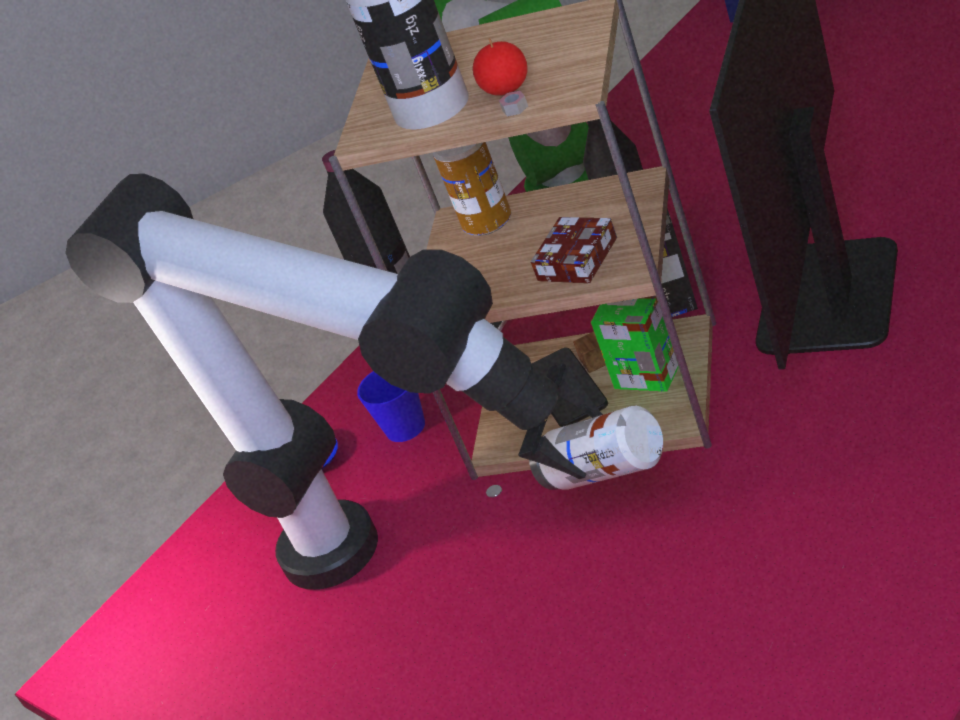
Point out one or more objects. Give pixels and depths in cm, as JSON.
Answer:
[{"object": "monitor", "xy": [794, 187], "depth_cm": 197.5}, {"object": "jar", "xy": [603, 448], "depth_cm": 165.9}]

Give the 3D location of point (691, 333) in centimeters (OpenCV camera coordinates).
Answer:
(28.0, -3.5, 215.1)

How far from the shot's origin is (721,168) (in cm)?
245.3

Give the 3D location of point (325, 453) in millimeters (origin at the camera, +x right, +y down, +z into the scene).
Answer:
(-188, 114, 1972)

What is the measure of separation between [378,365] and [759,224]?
47.5cm

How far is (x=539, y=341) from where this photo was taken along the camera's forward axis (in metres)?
2.24

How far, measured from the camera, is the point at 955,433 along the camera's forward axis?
1.89 metres

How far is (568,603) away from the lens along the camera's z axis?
1879mm

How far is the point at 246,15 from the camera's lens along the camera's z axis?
173.68 inches

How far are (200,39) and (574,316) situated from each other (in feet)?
7.95

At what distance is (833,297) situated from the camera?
6.920 ft

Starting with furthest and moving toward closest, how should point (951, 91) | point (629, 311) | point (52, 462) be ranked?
point (52, 462) > point (951, 91) > point (629, 311)

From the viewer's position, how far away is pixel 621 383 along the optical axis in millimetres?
2100

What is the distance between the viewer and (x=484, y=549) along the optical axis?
1990 millimetres

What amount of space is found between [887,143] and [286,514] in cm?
105.4

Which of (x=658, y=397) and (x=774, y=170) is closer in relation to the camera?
(x=774, y=170)

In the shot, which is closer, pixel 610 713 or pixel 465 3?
pixel 610 713

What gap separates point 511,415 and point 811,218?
590mm
